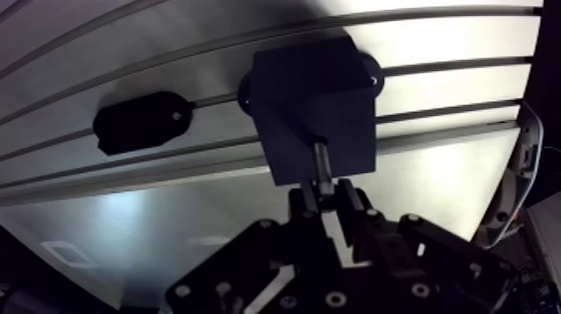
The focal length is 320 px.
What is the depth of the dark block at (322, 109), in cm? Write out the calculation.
Physical size ≈ 7.3 cm
Opposite edges: (254, 121), (373, 101)
Size in pixels = √((373 − 254)² + (121 − 101)²) = 121 px
Distance from the camera = focal length × physical size ÷ size in pixels = 320 × 7.3 ÷ 121 = 19.3 cm
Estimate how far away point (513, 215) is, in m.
0.34
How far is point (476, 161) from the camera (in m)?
0.30
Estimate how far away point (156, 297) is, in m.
0.60
